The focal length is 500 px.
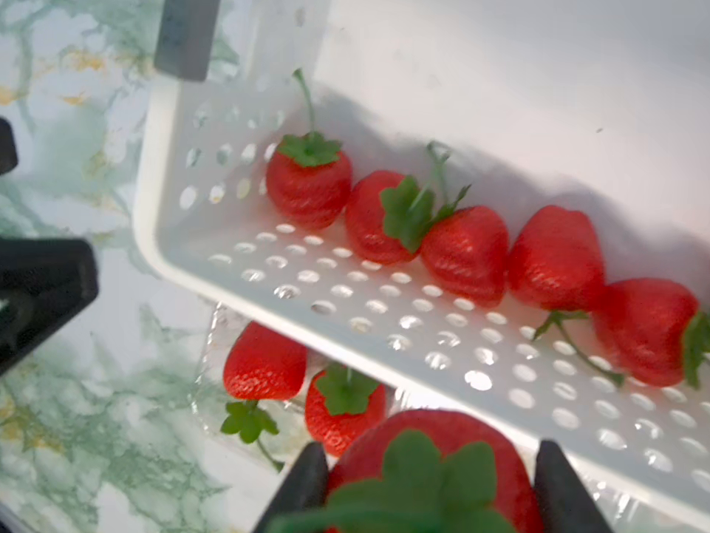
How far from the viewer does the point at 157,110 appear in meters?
0.178

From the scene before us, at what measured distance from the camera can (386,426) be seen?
0.291 feet

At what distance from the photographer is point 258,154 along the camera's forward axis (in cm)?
22.6

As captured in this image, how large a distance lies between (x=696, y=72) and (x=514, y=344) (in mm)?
126

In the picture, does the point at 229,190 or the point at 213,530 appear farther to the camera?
the point at 213,530

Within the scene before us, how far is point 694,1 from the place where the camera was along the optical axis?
0.173 meters

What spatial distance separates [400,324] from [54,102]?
239mm

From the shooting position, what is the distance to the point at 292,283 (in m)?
0.200

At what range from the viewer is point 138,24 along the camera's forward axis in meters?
0.263

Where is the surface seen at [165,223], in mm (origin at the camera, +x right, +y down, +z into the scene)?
(-71, -17, 198)

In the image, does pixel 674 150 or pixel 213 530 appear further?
pixel 213 530

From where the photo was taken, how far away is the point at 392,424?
0.088 m

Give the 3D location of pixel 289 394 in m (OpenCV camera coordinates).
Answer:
(-0.029, 0.056, 0.259)

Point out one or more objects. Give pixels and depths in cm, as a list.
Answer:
- strawberry [434,529]: 7.3 cm
- white perforated basket [448,338]: 19.2 cm

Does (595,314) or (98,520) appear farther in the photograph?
(98,520)

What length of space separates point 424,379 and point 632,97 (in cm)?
13.7

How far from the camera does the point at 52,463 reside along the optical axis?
353 millimetres
